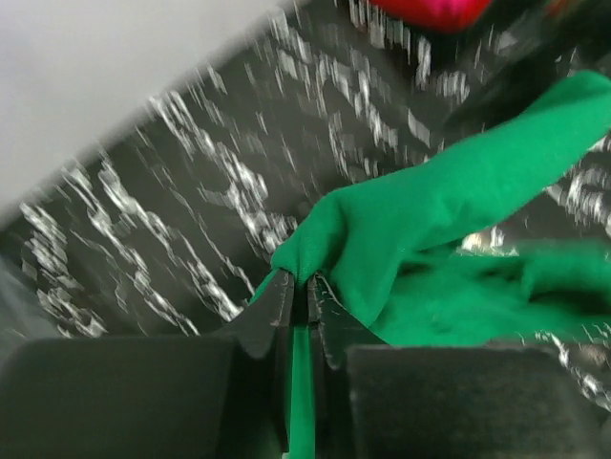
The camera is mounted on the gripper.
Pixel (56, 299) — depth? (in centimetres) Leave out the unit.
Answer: 48.3
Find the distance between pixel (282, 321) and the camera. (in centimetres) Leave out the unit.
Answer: 9.4
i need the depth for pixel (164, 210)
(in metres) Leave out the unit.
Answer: 0.510
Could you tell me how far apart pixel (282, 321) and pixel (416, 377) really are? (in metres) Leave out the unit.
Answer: 0.065
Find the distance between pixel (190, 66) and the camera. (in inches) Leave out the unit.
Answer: 21.2
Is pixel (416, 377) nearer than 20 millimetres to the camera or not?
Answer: No
